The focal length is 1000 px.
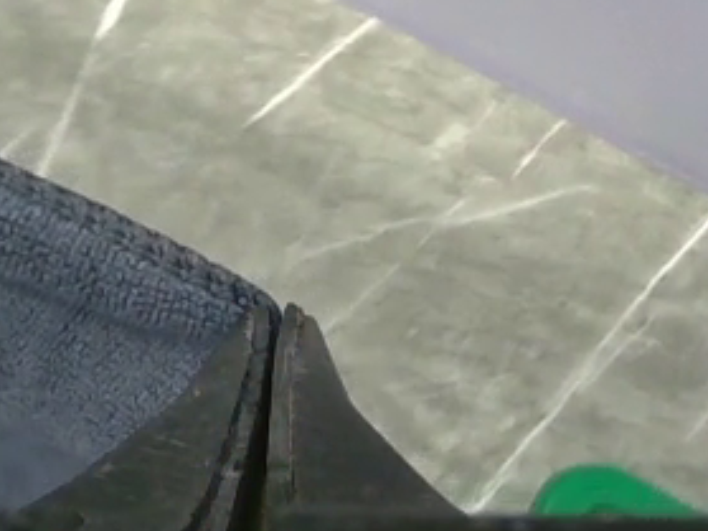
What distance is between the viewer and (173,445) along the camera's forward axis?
0.308ft

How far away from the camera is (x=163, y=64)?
361 mm

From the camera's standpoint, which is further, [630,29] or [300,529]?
[630,29]

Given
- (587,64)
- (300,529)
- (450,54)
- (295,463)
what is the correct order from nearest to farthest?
(300,529), (295,463), (587,64), (450,54)

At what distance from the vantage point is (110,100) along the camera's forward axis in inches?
13.96

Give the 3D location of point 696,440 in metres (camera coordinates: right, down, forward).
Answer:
(0.120, 0.061, 0.359)

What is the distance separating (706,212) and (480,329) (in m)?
0.101

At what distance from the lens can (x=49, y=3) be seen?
1.180 feet

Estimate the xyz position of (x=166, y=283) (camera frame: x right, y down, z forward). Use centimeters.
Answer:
(-2.9, 0.3, 15.3)

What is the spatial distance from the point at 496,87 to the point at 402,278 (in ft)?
0.277

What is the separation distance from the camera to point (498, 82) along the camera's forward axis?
14.95 inches

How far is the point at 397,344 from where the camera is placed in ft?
1.149

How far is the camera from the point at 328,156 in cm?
36.2

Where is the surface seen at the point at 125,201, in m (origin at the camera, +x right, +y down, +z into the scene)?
(-0.080, -0.022, 0.347)

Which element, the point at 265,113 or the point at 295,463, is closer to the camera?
the point at 295,463

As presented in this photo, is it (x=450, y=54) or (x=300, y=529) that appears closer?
(x=300, y=529)

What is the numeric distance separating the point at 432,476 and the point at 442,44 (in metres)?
0.158

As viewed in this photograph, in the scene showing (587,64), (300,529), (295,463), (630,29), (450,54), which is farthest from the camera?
(450,54)

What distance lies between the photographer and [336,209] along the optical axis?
0.358 m

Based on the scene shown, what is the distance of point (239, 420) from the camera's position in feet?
0.334

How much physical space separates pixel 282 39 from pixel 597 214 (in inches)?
5.28

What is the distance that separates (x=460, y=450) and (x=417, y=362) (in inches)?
1.31

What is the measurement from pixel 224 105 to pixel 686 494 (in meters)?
0.213
